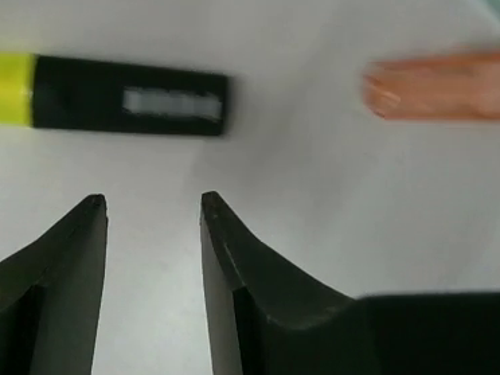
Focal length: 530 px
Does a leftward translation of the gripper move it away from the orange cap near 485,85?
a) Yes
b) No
a)
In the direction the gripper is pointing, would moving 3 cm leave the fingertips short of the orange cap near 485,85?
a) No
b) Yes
b)
